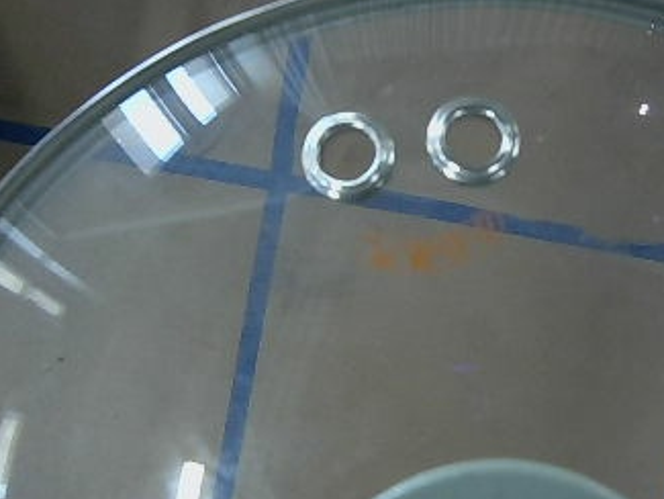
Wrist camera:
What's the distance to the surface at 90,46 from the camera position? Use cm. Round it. 45
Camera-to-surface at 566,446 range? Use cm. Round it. 47
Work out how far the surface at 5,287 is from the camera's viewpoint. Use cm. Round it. 20
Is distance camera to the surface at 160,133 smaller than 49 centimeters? Yes
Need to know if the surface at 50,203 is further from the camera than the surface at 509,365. No
